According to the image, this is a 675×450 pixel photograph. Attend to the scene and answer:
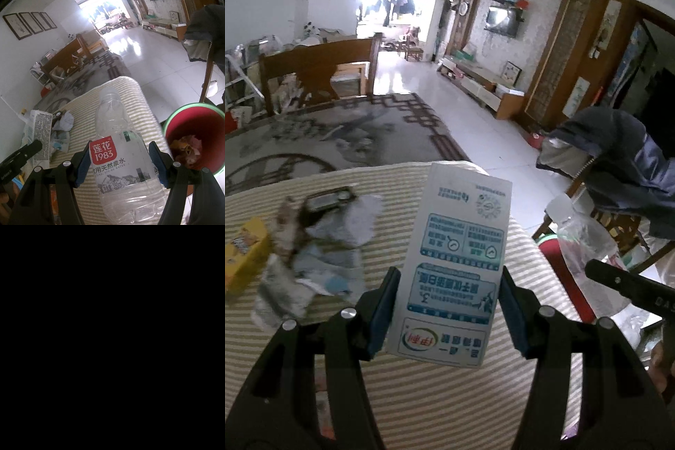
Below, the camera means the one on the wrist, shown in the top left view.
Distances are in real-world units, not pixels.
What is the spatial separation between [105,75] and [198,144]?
48.0 cm

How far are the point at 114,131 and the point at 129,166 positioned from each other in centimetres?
3.6

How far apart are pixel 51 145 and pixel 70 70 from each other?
635 millimetres

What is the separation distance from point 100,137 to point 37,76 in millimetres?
1350

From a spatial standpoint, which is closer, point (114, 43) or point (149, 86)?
point (149, 86)

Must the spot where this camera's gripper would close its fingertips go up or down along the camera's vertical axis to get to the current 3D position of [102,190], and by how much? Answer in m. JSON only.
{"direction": "down", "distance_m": 0.023}

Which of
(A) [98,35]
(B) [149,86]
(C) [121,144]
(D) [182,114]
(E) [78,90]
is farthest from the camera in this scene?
(A) [98,35]

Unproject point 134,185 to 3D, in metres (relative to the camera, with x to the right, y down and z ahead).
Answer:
(0.016, 0.057, 0.067)

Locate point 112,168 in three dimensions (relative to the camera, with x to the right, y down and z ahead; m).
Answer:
(-0.001, 0.046, 0.078)

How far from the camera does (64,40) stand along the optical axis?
2.248 metres

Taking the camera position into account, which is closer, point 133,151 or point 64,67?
point 133,151

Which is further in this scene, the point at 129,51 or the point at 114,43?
the point at 114,43

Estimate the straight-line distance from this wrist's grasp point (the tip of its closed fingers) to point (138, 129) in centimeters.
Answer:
12.1

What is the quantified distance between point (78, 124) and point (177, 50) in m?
2.112

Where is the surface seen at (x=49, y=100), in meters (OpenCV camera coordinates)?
(-0.448, -0.092, 0.658)

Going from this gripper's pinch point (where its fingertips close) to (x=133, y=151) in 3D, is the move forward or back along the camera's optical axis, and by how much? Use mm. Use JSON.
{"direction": "back", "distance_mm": 45}

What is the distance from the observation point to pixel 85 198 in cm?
19.9

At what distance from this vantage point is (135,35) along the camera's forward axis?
8.939 ft

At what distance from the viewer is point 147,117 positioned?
0.811 ft

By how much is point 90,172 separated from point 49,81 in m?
1.230

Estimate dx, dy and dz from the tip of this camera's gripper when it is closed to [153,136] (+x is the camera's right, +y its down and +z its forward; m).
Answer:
(0.076, 0.010, 0.086)

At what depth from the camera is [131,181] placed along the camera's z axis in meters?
0.069

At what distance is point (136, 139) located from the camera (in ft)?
0.291

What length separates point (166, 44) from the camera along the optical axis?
5.631 feet

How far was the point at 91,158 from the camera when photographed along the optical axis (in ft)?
0.295

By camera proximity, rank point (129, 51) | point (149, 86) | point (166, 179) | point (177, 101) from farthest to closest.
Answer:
point (129, 51) > point (149, 86) > point (177, 101) > point (166, 179)

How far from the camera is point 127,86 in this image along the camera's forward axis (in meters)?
0.334
